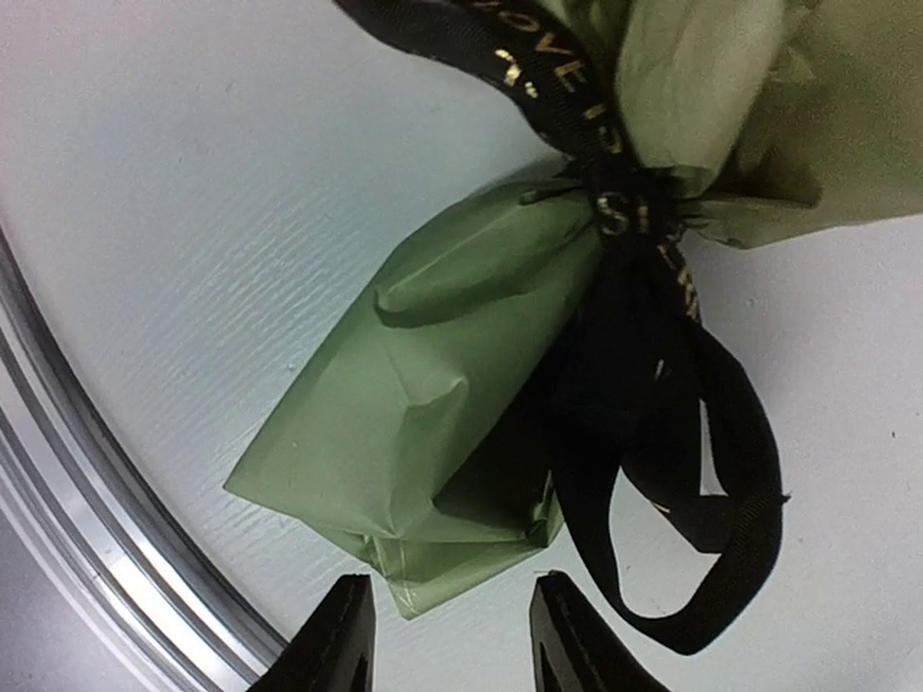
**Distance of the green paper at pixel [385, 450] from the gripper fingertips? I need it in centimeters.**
Straight-line range from the fingertips to the green paper at pixel [385, 450]: 4 centimeters.

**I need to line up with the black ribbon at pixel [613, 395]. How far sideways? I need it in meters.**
Taken left-right from the claw, the black ribbon at pixel [613, 395] is located 0.04 meters to the right.

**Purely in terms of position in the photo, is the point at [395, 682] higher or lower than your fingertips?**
In the photo, the point at [395, 682] appears lower than the fingertips.

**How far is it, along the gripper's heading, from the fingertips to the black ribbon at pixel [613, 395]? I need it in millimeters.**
In the gripper's forward direction, the gap from the tips to the black ribbon at pixel [613, 395] measures 37 millimeters.

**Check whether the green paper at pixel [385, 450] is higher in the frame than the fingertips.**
Yes.

